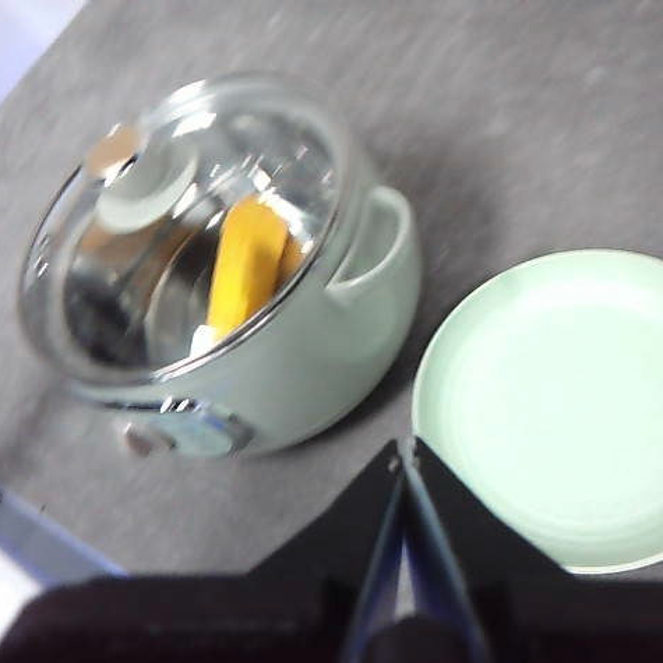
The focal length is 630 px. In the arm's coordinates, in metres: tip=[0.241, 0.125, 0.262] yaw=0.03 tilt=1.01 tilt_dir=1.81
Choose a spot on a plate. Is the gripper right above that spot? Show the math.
Plate: at (595, 391)
Where the gripper would land: (550, 644)
Gap right in the picture ≈ 0.047 m
Gap up in the picture ≈ 0.137 m
Picture right, in the arm's axes = (cos(yaw), sin(yaw)) = (cos(0.03), sin(0.03)) = (1.000, 0.030)
Picture up, in the arm's axes = (-sin(yaw), cos(yaw)) = (-0.030, 1.000)
Move = gap right · picture right + gap up · picture up = 0.047 · (1.000, 0.030) + 0.137 · (-0.030, 1.000) = (0.043, 0.138) m
New position = tip + move = (0.241, 0.125) + (0.043, 0.138) = (0.284, 0.263) m
Length of the move = √(0.043² + 0.138²) = 0.145 m
Lined up (within 0.02 m)? 0.145 ≥ 0.02, so no
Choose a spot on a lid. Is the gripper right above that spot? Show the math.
Lid: at (191, 217)
Where the gripper would land: (550, 644)
Gap right in the picture ≈ -0.229 m
Gap up in the picture ≈ 0.300 m
Picture right, in the arm's axes = (cos(yaw), sin(yaw)) = (cos(0.03), sin(0.03)) = (1.000, 0.030)
Picture up, in the arm's axes = (-sin(yaw), cos(yaw)) = (-0.030, 1.000)
Move = gap right · picture right + gap up · picture up = -0.229 · (1.000, 0.030) + 0.300 · (-0.030, 1.000) = (-0.238, 0.293) m
New position = tip + move = (0.241, 0.125) + (-0.238, 0.293) = (0.003, 0.418) m
Length of the move = √((-0.238)² + 0.293²) = 0.377 m
Lined up (within 0.02 m)? 0.377 ≥ 0.02, so no
